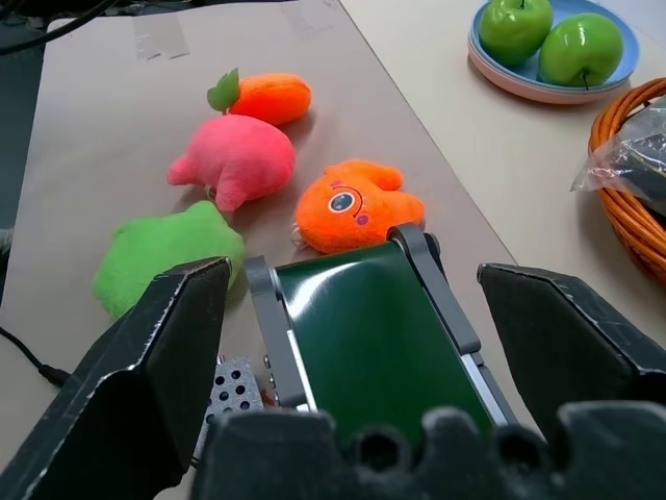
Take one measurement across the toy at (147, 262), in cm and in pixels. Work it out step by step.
True size ≈ 10.0 cm
Edges: (94, 278), (239, 235)
Apparent size = √((239 - 94)² + (278 - 235)²) = 151 px
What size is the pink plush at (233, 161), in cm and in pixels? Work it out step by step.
True size ≈ 8.2 cm
Edges: (192, 139), (281, 186)
Apparent size = √((281 - 192)² + (186 - 139)²) = 101 px
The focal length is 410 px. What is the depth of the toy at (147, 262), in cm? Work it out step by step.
Distance = focal length · true size / apparent size = 410 · 10.0 / 151 = 27.2 cm
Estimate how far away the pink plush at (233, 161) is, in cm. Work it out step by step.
Distance = focal length · true size / apparent size = 410 · 8.2 / 101 = 33.3 cm
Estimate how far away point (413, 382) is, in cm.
21.4
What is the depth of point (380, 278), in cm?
25.2
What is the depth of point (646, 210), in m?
0.288
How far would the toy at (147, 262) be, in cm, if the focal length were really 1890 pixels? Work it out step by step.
Distance = focal length · true size / apparent size = 1890 · 10.0 / 151 = 125.2 cm
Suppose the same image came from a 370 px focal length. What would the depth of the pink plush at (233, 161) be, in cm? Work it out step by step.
Distance = focal length · true size / apparent size = 370 · 8.2 / 101 = 30.0 cm
